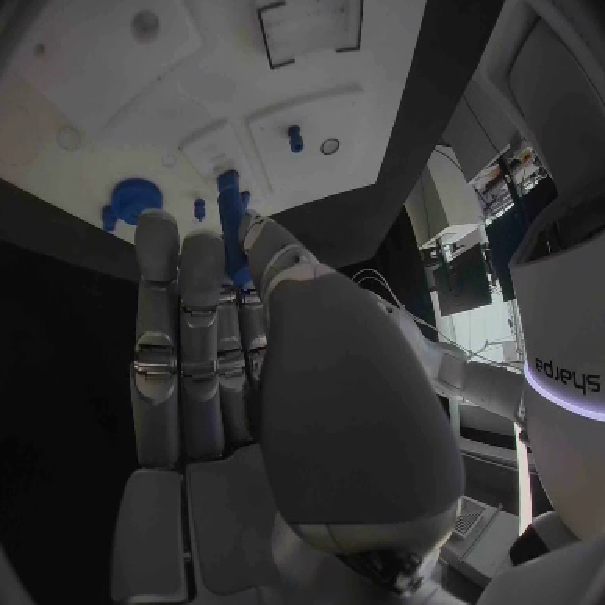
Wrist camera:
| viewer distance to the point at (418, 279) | 136.8 cm |
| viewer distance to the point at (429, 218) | 135.2 cm |
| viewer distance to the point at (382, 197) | 36.6 cm |
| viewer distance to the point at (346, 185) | 29.9 cm |
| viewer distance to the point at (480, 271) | 121.9 cm |
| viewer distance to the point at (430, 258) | 217.7 cm |
